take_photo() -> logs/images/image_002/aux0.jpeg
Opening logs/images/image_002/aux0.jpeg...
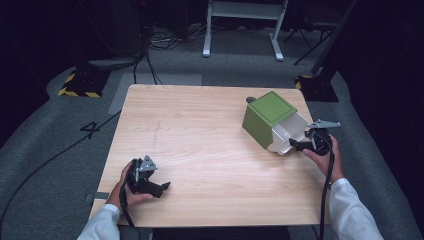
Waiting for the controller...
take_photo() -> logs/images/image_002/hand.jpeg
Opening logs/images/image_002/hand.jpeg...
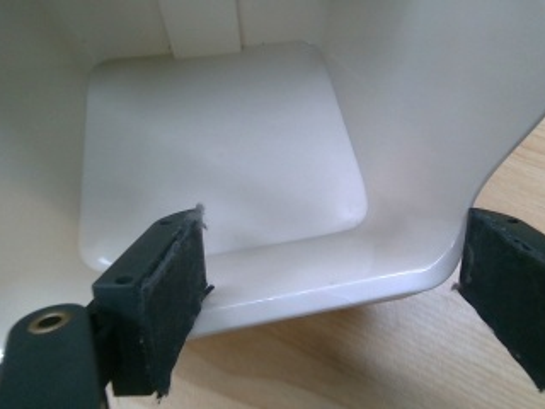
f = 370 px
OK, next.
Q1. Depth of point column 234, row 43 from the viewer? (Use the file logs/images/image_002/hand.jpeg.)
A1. 21.5 cm

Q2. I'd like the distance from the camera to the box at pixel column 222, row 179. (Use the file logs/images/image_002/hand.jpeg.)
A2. 18.4 cm

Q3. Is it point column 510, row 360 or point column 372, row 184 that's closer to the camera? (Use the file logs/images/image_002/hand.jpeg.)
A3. Point column 510, row 360

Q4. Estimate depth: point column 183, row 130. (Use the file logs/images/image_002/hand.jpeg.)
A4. 19.7 cm

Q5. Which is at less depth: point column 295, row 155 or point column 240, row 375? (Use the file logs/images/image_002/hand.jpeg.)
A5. Point column 240, row 375

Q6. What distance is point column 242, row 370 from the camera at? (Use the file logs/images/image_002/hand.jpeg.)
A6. 14.1 cm

